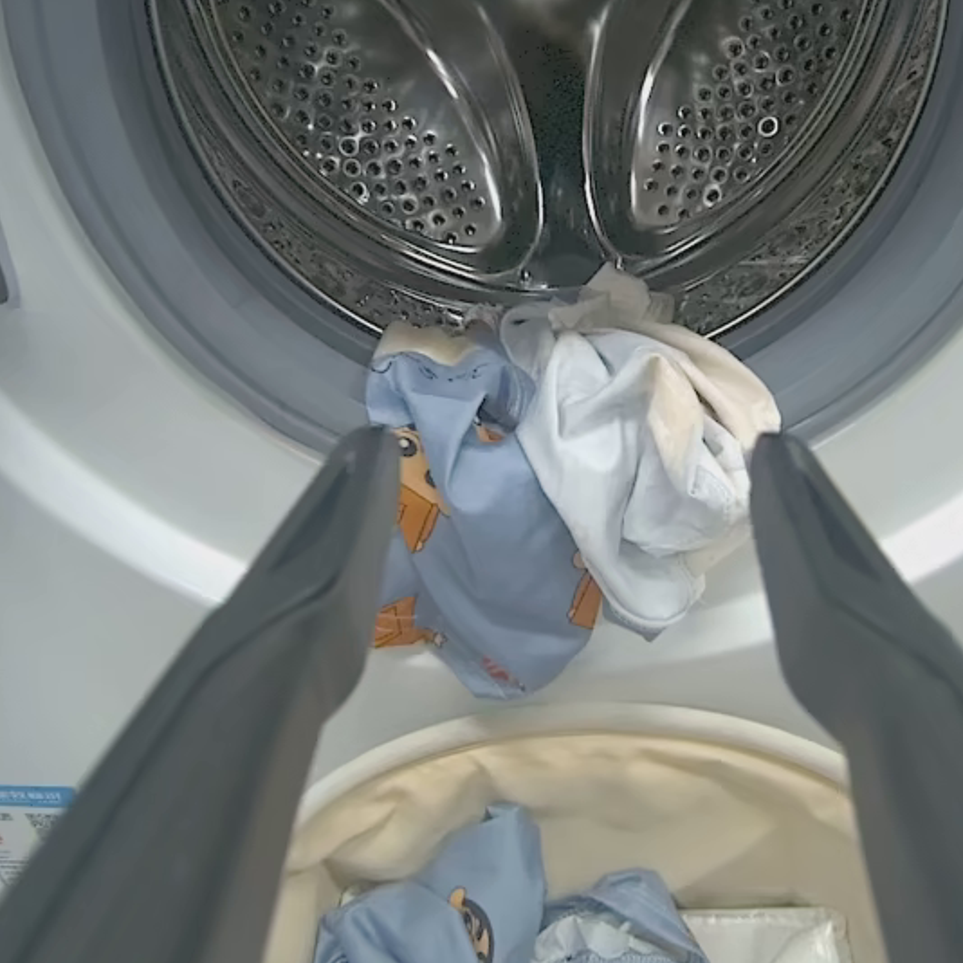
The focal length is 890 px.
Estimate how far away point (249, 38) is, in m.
0.60
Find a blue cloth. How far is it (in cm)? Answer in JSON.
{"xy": [449, 951], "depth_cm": 35.3}
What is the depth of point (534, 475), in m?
0.33
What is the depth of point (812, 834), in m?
0.40
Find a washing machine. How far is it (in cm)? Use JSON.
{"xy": [56, 67], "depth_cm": 26.1}
